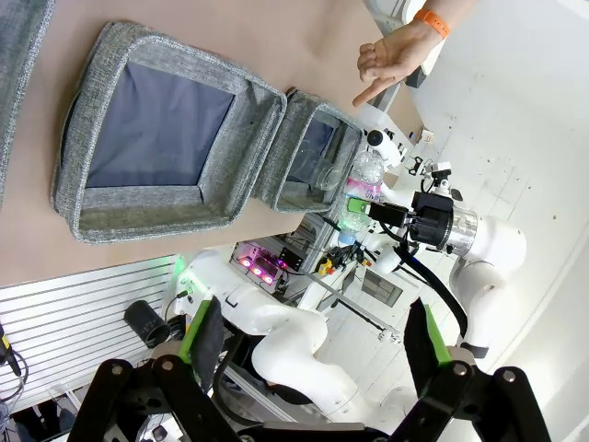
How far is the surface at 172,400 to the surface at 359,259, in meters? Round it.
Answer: 2.54 m
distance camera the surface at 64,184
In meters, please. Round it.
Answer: 0.28 m
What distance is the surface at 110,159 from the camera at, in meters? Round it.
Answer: 0.35 m
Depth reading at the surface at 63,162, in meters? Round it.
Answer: 0.28 m
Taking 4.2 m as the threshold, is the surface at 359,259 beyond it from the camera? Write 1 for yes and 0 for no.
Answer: 0
